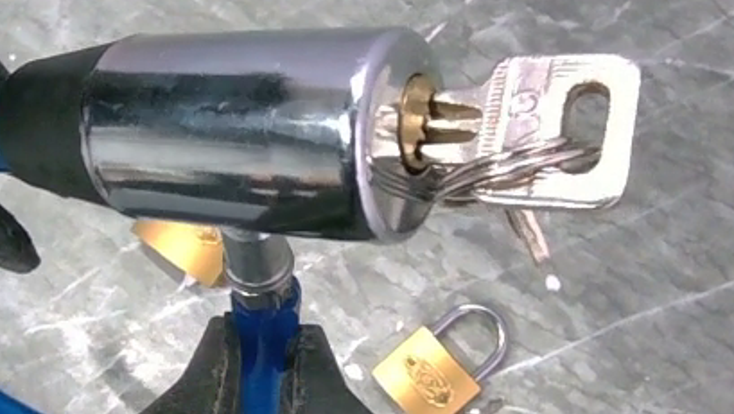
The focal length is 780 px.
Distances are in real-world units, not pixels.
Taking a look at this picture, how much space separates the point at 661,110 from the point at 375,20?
0.133 m

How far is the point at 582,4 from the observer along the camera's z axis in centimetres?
36.2

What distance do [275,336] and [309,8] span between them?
27.1 centimetres

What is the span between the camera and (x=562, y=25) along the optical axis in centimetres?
36.1

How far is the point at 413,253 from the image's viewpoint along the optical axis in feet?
1.153

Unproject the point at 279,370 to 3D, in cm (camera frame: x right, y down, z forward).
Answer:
(-1.3, 2.4, 11.3)

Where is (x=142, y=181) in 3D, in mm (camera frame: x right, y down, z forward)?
(-29, -3, 100)

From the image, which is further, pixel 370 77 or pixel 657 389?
pixel 657 389

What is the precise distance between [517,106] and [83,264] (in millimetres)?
318

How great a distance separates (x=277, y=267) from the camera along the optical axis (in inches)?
5.01

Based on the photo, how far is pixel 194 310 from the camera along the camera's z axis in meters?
0.358

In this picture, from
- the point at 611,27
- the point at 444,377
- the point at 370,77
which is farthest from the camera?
the point at 611,27

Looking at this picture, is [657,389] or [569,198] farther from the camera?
[657,389]

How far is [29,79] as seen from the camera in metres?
0.109

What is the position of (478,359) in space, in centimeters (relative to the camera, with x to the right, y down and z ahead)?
(4.8, 6.7, 34.1)

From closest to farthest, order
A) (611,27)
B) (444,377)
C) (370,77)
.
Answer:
(370,77), (444,377), (611,27)

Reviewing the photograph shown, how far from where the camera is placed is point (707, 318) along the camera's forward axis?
0.335m

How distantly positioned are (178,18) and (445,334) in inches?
7.84

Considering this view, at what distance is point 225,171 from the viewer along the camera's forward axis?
94 mm

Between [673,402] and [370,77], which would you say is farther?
[673,402]

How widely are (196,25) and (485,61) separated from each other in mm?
140

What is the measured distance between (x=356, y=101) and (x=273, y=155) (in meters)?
0.012

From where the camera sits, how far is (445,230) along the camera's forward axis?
352 mm
